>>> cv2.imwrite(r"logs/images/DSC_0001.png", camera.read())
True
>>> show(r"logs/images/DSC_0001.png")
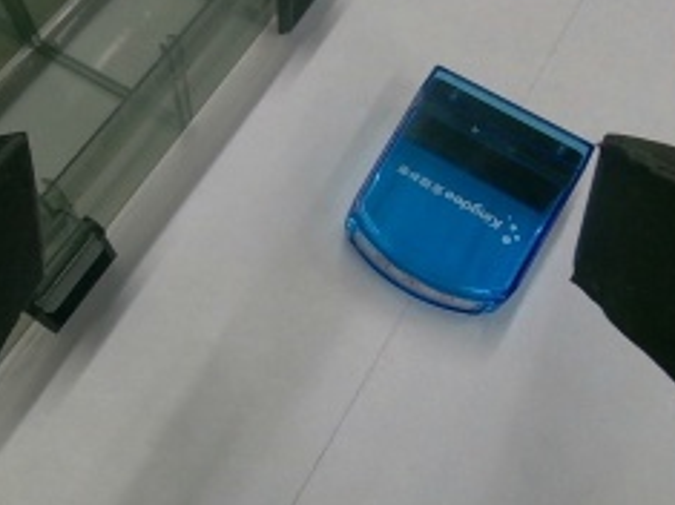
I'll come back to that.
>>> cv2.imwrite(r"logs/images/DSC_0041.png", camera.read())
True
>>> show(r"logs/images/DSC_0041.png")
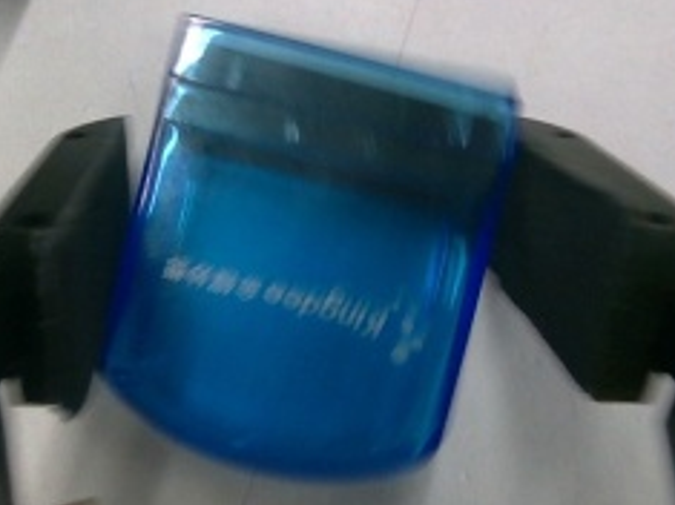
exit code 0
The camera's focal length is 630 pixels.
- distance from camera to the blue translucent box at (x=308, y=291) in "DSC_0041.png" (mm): 85
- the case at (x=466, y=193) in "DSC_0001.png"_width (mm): 47
